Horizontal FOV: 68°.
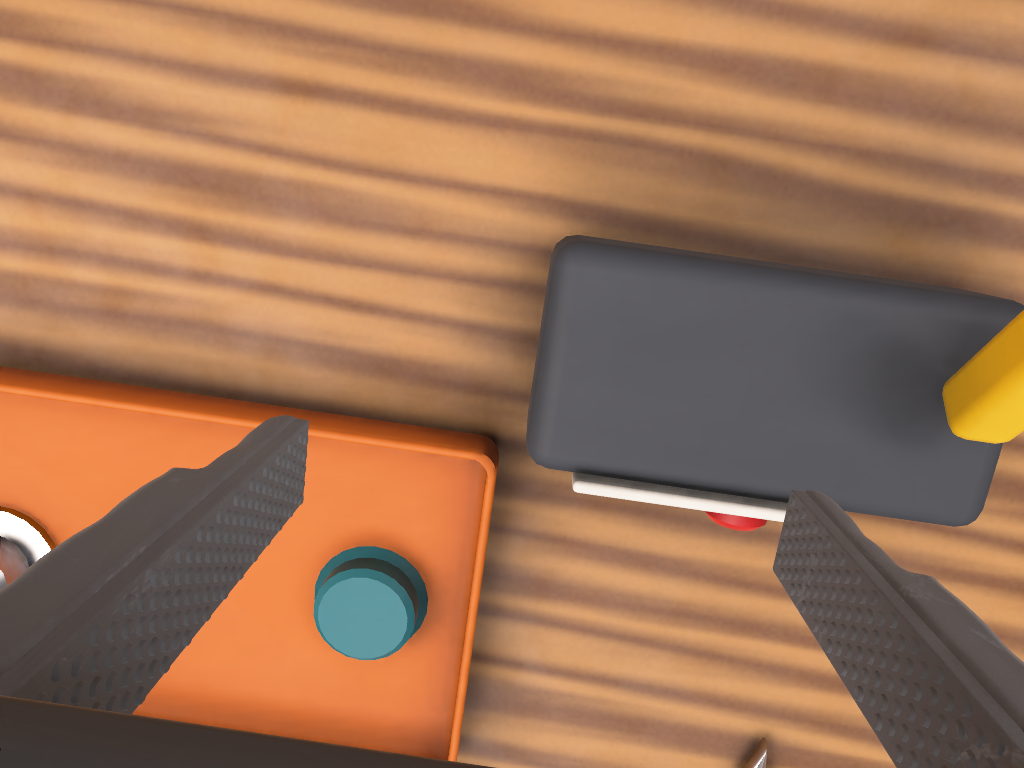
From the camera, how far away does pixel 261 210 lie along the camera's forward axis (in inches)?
13.14

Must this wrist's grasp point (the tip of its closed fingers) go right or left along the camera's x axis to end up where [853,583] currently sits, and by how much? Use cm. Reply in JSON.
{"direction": "right", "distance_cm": 6.3}

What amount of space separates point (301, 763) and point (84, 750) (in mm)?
19

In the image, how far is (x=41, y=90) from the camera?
0.33m

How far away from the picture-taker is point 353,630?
35.6 centimetres

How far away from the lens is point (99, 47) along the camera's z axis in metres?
0.32

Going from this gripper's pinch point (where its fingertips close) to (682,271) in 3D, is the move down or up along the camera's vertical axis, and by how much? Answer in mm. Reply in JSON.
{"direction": "up", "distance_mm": 71}

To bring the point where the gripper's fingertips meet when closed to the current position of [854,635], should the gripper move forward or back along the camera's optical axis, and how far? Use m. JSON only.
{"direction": "back", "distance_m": 0.050}

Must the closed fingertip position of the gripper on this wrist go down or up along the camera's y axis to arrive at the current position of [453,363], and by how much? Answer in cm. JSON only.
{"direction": "up", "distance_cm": 3.9}

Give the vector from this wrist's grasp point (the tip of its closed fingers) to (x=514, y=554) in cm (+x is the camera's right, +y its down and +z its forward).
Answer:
(-0.7, 5.2, 16.1)

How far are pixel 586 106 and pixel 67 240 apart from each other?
0.24 m

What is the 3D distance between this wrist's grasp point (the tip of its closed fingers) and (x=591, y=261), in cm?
10.3

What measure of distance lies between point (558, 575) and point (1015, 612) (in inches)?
8.60

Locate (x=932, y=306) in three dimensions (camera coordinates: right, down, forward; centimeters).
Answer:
(15.1, -2.8, 27.4)

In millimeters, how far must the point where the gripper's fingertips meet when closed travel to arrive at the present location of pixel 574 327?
91

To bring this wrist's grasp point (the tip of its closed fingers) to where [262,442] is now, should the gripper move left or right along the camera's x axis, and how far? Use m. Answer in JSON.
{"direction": "left", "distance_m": 0.068}

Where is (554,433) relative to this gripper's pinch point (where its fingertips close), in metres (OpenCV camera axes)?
(0.008, -0.011, 0.084)

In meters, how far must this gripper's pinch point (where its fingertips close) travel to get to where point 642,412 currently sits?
0.09

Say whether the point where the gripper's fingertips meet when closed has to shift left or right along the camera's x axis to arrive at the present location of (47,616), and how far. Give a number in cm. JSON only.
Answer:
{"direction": "left", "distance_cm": 7.1}

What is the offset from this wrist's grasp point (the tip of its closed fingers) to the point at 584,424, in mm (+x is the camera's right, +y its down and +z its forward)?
(19, -15, 82)
